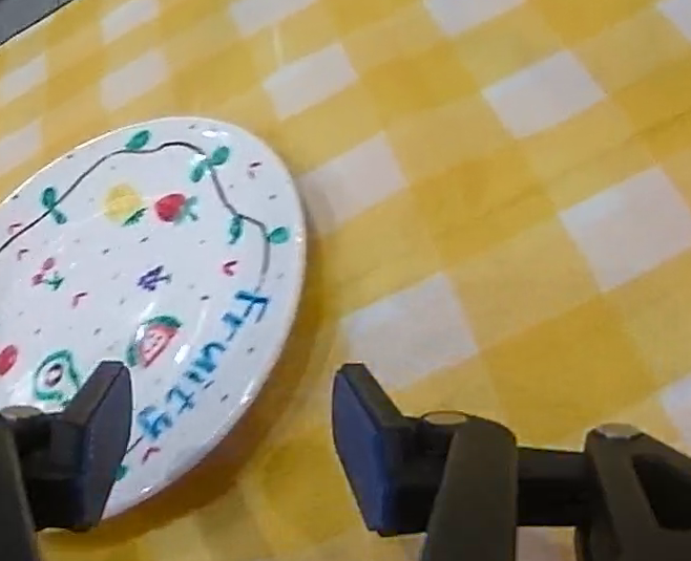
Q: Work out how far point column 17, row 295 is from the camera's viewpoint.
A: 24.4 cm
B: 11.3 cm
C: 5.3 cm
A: A
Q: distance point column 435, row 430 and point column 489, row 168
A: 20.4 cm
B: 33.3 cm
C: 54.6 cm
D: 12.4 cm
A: D
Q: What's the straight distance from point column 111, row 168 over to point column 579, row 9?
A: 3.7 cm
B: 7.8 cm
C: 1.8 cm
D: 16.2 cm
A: D
